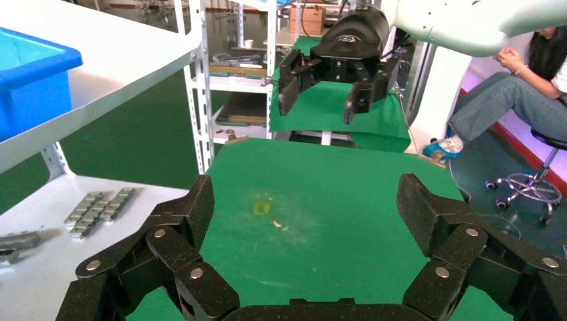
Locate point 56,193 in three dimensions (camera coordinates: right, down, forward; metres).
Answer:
(-0.628, 0.082, 0.795)

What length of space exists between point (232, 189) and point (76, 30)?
1.329ft

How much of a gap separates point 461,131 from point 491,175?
2.540 ft

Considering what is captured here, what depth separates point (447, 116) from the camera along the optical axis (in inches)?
74.79

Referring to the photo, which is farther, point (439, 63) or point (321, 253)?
point (439, 63)

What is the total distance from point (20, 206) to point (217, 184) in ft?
1.797

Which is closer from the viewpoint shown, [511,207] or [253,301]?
[253,301]

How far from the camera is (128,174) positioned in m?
2.015

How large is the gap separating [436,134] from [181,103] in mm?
2396

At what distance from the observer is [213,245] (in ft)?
1.680

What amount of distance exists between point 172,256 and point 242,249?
1.414 feet

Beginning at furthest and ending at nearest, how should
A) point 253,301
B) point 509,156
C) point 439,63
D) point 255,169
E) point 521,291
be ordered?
point 509,156
point 439,63
point 255,169
point 253,301
point 521,291

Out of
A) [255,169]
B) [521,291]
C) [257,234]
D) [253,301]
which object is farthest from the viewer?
[255,169]

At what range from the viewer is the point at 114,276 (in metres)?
0.094

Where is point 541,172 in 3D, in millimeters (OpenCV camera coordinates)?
(1686, 58, 1889)

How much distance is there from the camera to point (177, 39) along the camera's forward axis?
0.598 meters

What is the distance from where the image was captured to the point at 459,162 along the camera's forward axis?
7.851ft

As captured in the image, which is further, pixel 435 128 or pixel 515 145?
pixel 515 145

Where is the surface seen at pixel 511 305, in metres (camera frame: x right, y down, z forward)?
(0.079, 0.049, 0.100)

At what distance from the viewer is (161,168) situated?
2.086 meters

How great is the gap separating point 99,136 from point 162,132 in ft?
1.629

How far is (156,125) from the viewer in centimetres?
260.0

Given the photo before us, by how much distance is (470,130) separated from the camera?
1761 mm
